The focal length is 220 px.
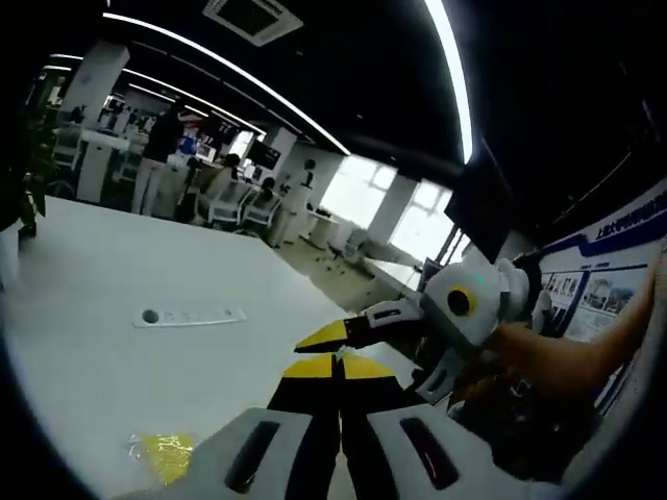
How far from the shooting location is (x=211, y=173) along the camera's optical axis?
226.1cm

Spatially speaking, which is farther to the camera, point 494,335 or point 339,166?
point 339,166

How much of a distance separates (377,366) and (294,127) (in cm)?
659.0

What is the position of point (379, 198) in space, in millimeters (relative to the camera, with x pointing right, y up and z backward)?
(1029, 1269, -5212)

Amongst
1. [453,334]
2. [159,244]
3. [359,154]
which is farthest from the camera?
[359,154]

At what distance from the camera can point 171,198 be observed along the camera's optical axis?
7.418ft

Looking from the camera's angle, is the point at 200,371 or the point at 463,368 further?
the point at 200,371

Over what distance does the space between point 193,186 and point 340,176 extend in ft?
13.224

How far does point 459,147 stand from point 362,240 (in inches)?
115.29

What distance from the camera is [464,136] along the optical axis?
1981mm

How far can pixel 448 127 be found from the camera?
2.638m

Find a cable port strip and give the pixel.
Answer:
(190, 315)

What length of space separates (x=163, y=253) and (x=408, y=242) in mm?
4808

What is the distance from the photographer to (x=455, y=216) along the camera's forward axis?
72.0 centimetres

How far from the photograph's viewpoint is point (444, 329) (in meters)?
0.172

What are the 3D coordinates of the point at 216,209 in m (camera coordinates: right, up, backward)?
(-1.408, 0.472, -2.258)

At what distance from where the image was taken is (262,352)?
441 mm

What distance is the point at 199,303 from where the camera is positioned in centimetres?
46.6
